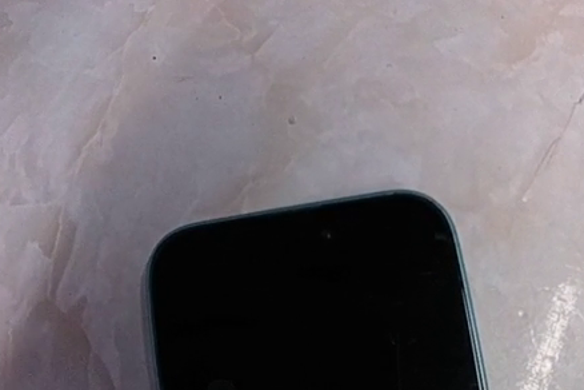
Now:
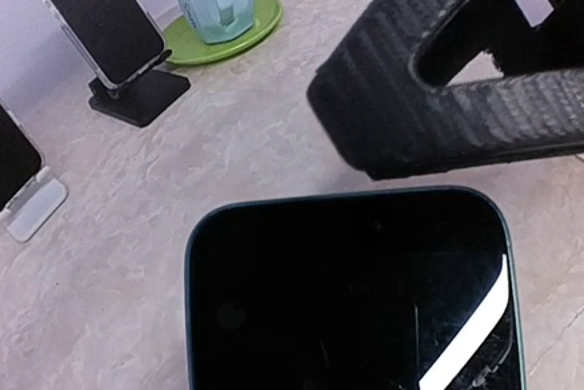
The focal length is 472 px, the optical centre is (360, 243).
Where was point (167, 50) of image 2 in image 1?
out of view
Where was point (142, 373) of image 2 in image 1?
out of view
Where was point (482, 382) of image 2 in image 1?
moved
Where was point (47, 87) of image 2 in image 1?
out of view
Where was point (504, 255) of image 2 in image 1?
moved
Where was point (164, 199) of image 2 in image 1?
out of view
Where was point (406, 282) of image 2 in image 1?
moved
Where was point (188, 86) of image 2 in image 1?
out of view
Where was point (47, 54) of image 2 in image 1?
out of view
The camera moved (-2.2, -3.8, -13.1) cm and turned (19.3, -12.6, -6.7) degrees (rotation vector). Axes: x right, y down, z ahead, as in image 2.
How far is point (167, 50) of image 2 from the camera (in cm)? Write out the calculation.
Match in image 1: out of view, so can't triangulate
Depth by eye ~ 40.2 cm
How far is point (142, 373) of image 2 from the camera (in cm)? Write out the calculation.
Match in image 1: out of view, so can't triangulate
Depth by eye ~ 26.1 cm
